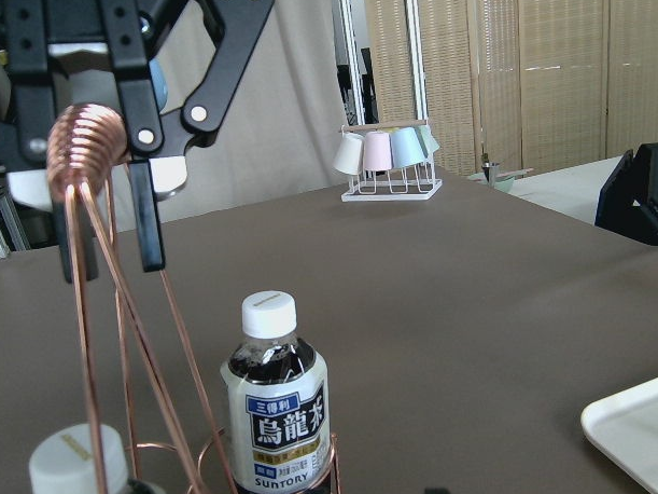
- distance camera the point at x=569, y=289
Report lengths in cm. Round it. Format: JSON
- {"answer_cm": 67}
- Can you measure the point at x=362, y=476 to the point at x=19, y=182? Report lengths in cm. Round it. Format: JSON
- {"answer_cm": 37}
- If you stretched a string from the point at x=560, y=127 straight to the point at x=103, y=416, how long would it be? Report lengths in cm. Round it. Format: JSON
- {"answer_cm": 217}
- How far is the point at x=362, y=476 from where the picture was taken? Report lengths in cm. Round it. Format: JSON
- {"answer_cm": 43}
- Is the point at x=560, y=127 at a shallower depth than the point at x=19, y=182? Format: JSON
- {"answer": false}
